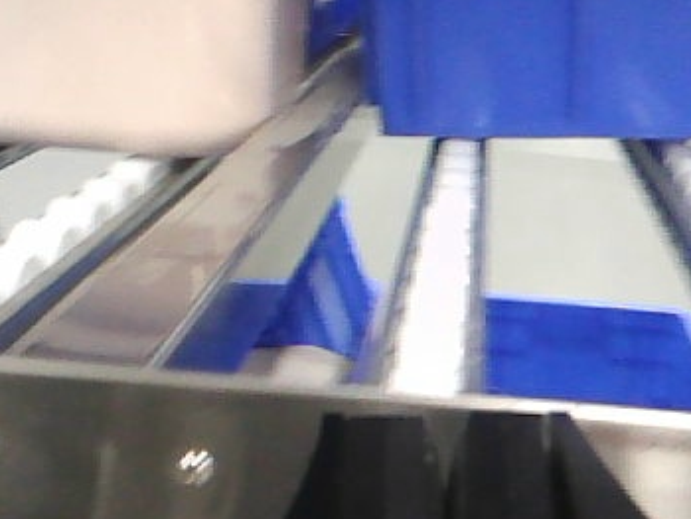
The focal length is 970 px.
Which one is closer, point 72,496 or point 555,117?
point 72,496

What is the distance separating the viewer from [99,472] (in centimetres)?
26.6

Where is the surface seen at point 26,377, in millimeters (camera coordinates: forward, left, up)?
(259, 80, -30)

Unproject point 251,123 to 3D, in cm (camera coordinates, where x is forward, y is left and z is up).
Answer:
(53.2, 5.1, 7.4)

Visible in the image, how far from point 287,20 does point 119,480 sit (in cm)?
34.6

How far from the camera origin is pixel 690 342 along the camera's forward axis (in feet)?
3.514

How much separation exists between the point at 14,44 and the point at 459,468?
46.5 centimetres

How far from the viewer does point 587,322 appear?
110.0 centimetres

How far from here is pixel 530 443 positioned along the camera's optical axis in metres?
0.105

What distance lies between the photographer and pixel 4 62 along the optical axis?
1.693 ft

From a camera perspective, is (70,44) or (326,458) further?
(70,44)

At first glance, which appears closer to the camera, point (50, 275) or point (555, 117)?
point (50, 275)

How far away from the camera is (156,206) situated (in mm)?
515

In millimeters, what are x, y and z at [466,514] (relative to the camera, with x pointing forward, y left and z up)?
(94, -12, -24)

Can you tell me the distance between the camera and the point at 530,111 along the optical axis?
60.9cm

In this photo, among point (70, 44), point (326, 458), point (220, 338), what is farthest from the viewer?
point (70, 44)

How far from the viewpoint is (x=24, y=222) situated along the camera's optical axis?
0.426 meters

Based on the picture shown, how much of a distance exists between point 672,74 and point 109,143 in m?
0.335

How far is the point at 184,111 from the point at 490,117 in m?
0.201

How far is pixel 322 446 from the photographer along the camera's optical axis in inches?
4.15

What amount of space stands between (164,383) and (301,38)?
0.381m

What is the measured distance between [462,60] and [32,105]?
250 millimetres

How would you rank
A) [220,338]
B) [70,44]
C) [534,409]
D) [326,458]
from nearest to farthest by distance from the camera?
1. [326,458]
2. [534,409]
3. [220,338]
4. [70,44]
